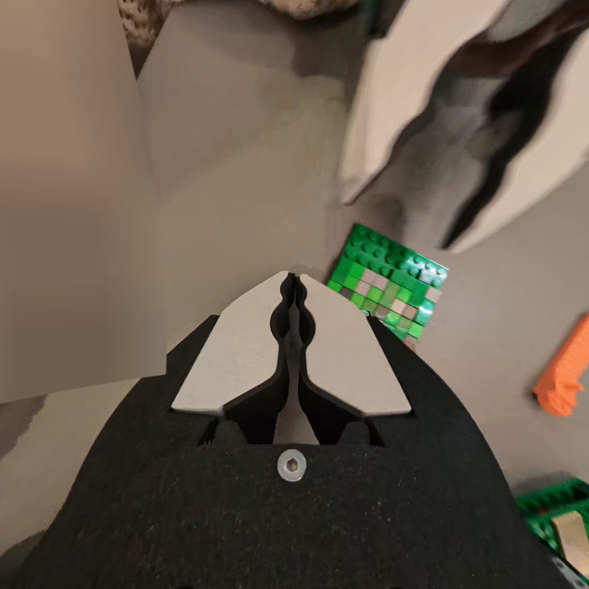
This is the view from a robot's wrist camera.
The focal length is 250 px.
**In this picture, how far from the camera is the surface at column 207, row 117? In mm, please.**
152 millimetres.

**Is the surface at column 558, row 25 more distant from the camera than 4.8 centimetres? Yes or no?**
yes

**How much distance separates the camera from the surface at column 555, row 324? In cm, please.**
Approximately 16.3 centimetres.

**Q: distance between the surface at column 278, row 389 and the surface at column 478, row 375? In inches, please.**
Around 6.0 inches.

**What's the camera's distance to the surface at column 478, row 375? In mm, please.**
The depth is 158 millimetres.

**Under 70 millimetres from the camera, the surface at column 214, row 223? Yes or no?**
no

